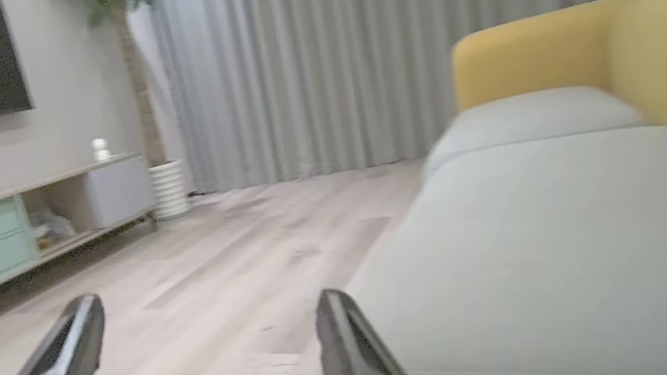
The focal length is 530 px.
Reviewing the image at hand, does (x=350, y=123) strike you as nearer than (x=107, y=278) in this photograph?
No

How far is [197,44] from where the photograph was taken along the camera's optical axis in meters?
3.887

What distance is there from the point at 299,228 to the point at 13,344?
1.347 meters

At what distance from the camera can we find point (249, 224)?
9.029 feet

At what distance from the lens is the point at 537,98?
225.0 centimetres

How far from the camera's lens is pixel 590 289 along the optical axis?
0.577m

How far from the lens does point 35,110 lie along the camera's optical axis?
8.881 feet

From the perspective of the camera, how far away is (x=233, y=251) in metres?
2.298

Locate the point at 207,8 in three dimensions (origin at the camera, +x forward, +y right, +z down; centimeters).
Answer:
(380.8, -88.0, -125.4)

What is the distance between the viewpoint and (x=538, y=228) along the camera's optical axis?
0.764 metres

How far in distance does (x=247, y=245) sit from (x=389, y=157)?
62.39 inches

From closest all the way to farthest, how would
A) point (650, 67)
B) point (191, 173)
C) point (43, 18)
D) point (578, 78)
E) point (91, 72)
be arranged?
point (650, 67)
point (578, 78)
point (43, 18)
point (91, 72)
point (191, 173)

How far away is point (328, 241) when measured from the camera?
220.5cm

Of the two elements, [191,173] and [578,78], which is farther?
[191,173]

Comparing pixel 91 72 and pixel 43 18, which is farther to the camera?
pixel 91 72

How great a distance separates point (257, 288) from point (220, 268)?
36.7cm

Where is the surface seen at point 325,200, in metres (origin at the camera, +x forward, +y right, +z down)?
(2.974, -0.045, 0.071)

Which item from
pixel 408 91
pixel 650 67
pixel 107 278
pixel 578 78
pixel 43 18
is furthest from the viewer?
pixel 408 91

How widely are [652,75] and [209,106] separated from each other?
282.8 cm

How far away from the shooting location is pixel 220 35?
3834mm

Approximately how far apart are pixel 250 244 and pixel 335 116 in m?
1.599

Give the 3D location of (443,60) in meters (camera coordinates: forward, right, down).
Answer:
(3.513, 0.616, -0.734)

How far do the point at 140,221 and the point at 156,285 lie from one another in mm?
1419
